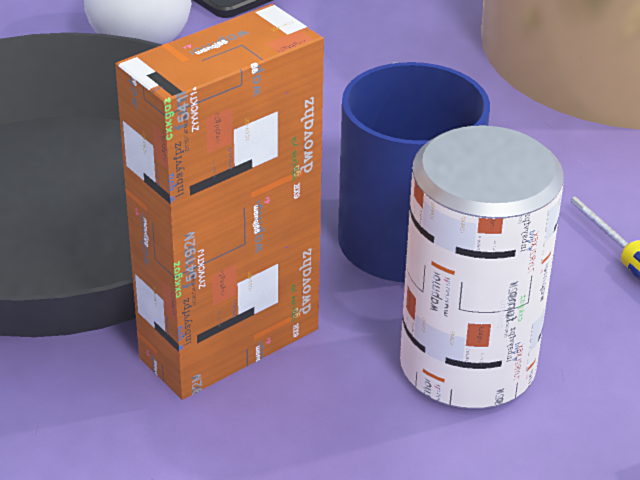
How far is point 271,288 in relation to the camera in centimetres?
71.3

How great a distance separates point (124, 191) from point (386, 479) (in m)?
0.249

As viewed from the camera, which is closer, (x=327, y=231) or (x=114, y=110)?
(x=327, y=231)

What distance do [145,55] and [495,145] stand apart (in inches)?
6.27

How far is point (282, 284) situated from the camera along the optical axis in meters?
0.717

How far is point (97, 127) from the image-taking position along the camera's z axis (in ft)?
2.896

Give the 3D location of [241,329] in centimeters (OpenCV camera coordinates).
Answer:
(-3.7, 4.2, 71.4)

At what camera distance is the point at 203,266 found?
0.674 m

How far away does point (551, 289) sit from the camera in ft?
2.563

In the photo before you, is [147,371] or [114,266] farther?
[114,266]

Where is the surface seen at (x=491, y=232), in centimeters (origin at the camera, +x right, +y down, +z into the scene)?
(7.3, -0.3, 64.1)

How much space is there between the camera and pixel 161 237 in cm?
66.0

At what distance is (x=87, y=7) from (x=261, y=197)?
0.996 feet

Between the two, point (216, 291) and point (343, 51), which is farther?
point (343, 51)

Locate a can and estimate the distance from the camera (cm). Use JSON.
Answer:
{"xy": [478, 264], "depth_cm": 65.2}

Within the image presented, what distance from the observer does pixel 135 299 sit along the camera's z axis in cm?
71.0

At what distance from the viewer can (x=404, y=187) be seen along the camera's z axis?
0.746 m

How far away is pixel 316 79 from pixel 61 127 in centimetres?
26.9
